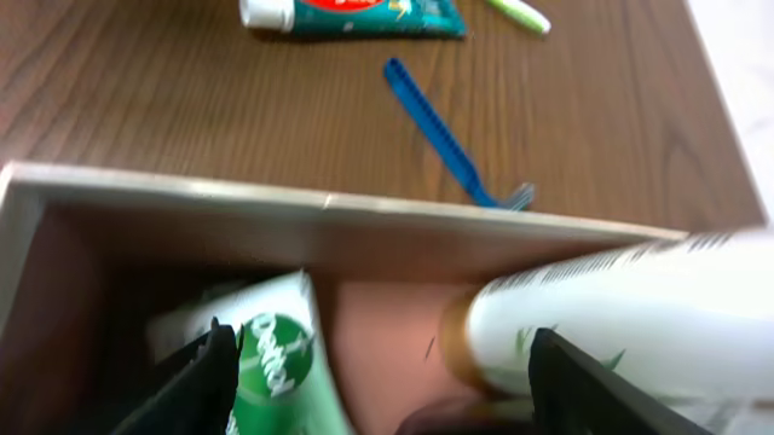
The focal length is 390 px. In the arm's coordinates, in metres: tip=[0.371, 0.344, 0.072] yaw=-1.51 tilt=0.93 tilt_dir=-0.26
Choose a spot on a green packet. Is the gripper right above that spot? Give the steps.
Green packet: at (286, 404)
Going straight down, the gripper lands at: (330, 370)
Offset right in the image ~ -0.014 m
Offset up in the image ~ -0.011 m
Image right, in the arm's axes = (cos(yaw), sin(yaw)) = (cos(-1.51), sin(-1.51)) = (0.061, -0.998)
Image up, in the arm's axes = (-sin(yaw), cos(yaw)) = (0.998, 0.061)
Move = offset right * image right + offset up * image up = -0.014 * (0.061, -0.998) + (-0.011) * (0.998, 0.061) = (-0.012, 0.013) m
New position = tip + move = (0.371, 0.344) + (-0.012, 0.013) = (0.359, 0.357) m
Distance to move = sqrt((-0.012)**2 + 0.013**2) = 0.018 m
Lined up (within 0.02 m)? 0.018 < 0.02, so yes
